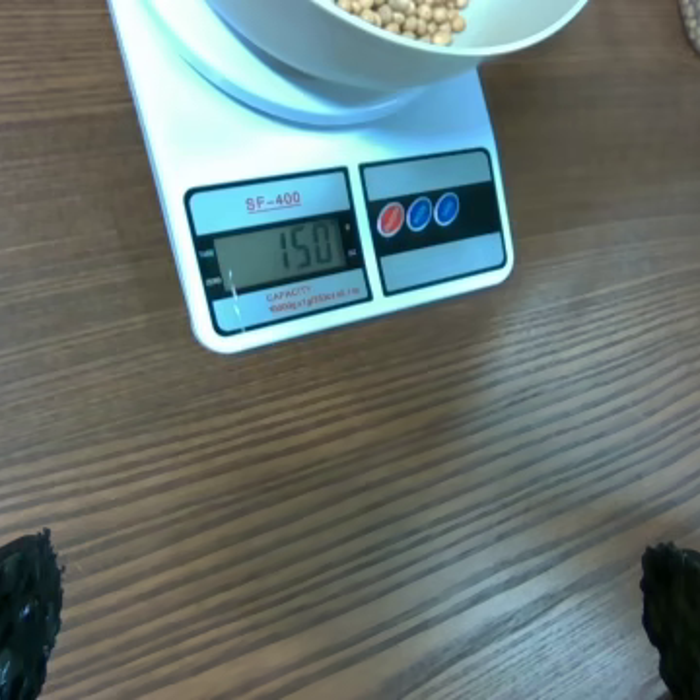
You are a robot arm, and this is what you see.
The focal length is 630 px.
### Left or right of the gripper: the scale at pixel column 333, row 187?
Left.

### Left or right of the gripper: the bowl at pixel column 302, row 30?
Left.

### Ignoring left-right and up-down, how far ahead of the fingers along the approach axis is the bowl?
13.6 cm.

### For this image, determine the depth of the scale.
25.3 cm.

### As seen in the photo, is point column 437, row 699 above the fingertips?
No.

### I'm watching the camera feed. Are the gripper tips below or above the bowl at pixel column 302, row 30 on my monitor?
Below.

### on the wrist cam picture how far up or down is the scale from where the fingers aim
Up 2.0 cm.

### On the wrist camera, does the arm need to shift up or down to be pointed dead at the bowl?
Up.

